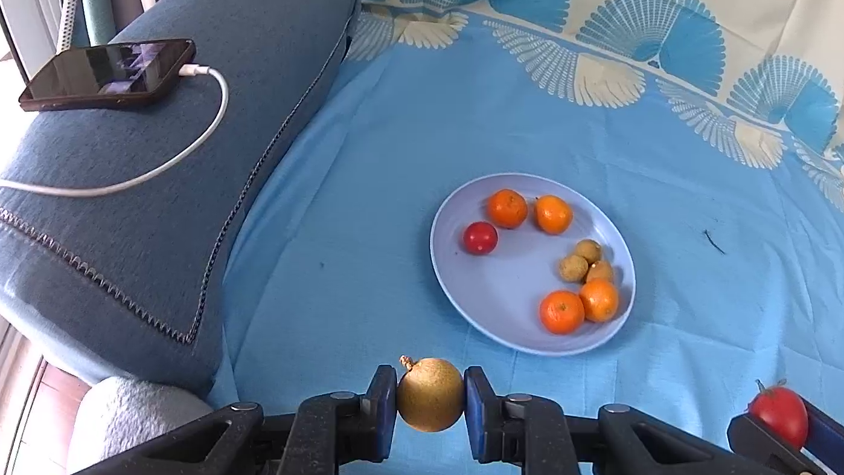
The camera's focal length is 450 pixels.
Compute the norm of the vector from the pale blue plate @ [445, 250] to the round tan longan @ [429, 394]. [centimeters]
approximately 26.9 cm
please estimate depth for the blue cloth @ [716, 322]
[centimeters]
approximately 39.5 cm
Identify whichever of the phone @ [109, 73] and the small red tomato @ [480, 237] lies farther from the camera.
the small red tomato
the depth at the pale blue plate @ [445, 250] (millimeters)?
approximately 390 mm
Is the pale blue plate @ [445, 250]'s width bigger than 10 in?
no
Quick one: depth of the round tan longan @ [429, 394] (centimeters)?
approximately 12.6 cm
